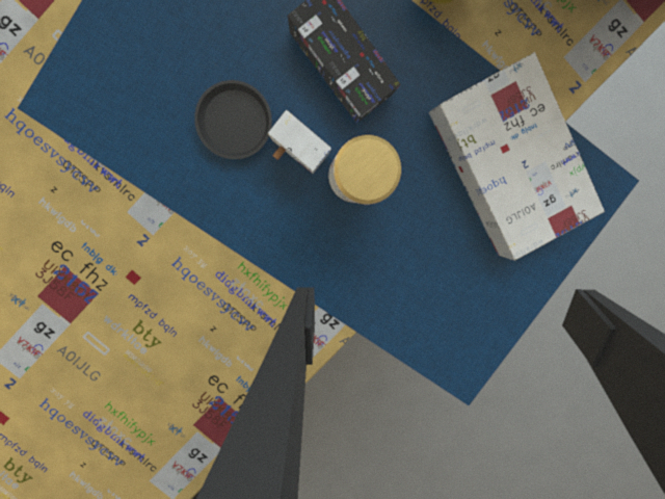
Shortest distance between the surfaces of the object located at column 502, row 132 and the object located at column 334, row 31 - 50 millimeters
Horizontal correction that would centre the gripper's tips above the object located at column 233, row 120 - 187 millimeters
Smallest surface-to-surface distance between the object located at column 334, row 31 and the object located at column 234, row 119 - 72 millimeters
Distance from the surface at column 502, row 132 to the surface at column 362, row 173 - 195 millimeters
